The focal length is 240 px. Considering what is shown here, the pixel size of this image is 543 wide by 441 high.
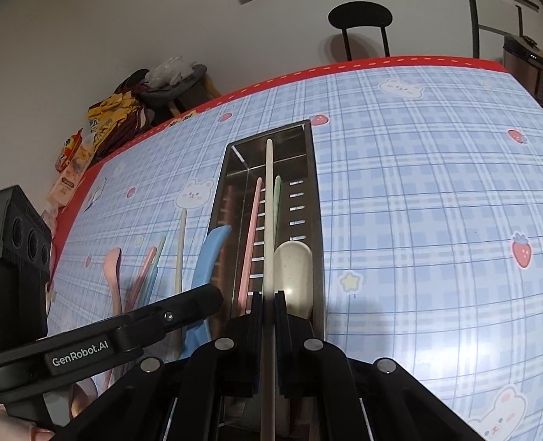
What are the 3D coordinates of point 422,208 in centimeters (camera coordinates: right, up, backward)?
(13.1, 1.3, -17.7)

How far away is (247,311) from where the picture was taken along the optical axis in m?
0.188

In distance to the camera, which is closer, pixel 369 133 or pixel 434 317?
pixel 434 317

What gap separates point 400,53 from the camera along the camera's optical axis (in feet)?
2.676

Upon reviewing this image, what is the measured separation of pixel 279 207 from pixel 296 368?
0.180 metres

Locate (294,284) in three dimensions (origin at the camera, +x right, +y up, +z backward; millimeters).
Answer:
(16, -43, -158)

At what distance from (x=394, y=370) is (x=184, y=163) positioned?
0.385 metres

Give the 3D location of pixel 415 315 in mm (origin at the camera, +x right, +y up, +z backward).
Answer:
(104, -66, -139)

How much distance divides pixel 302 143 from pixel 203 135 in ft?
0.712

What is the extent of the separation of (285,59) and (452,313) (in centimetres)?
120.7

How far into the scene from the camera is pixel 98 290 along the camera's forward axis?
30.2 cm

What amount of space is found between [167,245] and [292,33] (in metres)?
1.088

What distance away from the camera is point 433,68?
0.268 m

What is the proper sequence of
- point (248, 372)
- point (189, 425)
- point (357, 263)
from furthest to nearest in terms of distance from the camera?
point (357, 263) > point (248, 372) > point (189, 425)

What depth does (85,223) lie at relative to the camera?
458 mm

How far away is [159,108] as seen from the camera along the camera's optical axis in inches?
36.37

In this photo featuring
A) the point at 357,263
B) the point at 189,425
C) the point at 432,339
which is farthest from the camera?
the point at 357,263

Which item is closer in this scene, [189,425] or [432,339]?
[189,425]

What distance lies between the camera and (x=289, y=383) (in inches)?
2.47

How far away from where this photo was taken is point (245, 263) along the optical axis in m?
0.215

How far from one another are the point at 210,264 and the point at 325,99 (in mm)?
282

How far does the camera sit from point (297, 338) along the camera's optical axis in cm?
8.3

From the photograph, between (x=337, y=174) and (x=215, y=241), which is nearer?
(x=215, y=241)
